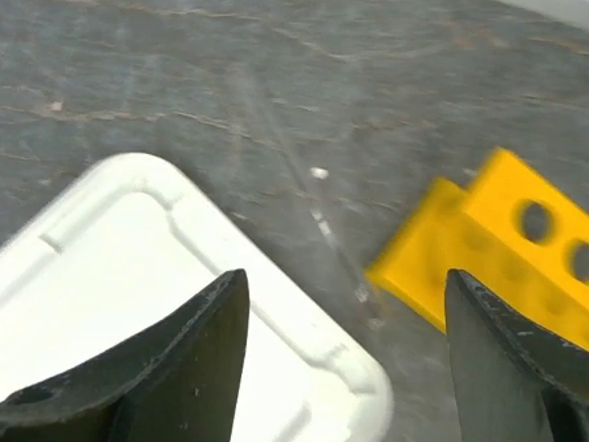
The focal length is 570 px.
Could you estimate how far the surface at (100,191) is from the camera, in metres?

0.332 metres.

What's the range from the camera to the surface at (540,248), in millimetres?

263 millimetres.

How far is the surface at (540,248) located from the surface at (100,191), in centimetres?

23.7 centimetres.

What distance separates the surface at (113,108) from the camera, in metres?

0.349 metres.

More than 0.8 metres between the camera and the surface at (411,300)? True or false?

False.

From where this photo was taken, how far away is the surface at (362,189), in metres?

0.354 metres.

